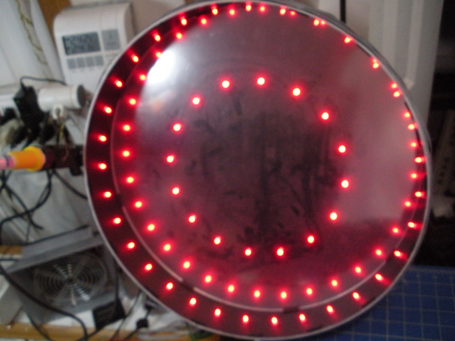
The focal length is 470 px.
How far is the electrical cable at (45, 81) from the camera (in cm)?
84.0
